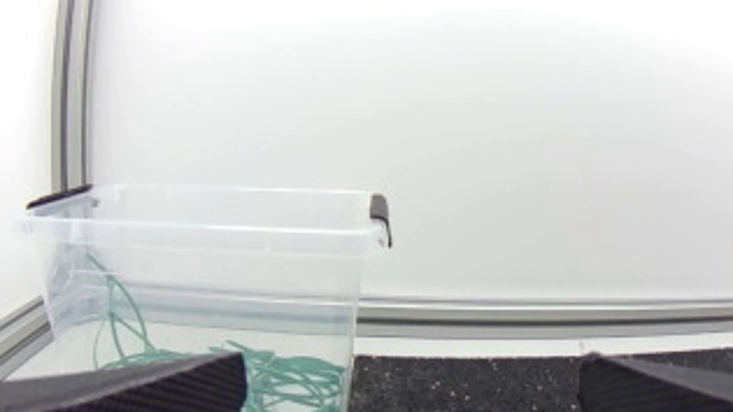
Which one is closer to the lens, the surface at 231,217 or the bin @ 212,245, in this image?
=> The bin @ 212,245
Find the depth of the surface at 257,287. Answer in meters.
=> 0.333 meters
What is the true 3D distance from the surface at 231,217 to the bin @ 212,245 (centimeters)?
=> 17.7 centimeters
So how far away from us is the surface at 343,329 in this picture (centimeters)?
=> 33.8 centimeters
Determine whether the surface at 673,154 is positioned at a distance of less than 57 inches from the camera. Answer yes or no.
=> Yes
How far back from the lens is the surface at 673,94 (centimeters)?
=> 58.7 centimeters
